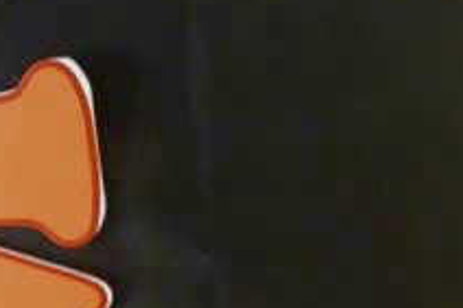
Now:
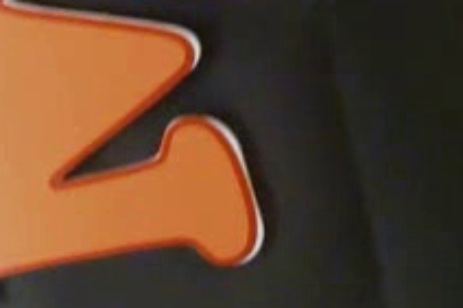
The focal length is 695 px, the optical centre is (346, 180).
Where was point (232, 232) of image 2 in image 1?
out of view
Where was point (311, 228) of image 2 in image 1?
out of view
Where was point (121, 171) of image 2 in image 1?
out of view
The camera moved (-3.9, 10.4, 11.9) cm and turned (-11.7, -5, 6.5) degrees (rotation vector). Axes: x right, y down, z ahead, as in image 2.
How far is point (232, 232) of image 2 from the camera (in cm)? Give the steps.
Same point in image 1: out of view, so can't triangulate
Estimated depth ~ 48.8 cm
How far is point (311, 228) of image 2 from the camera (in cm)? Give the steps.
Same point in image 1: out of view, so can't triangulate
Estimated depth ~ 49.7 cm
